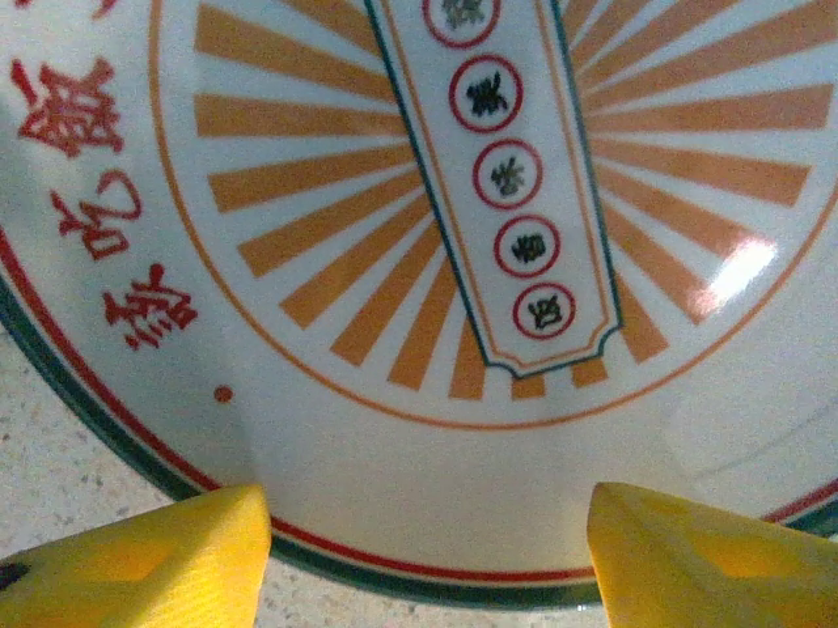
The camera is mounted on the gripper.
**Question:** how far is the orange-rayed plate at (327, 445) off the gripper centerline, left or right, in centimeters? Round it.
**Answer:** 2 centimeters left

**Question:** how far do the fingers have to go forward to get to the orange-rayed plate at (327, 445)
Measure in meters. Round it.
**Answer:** around 0.01 meters

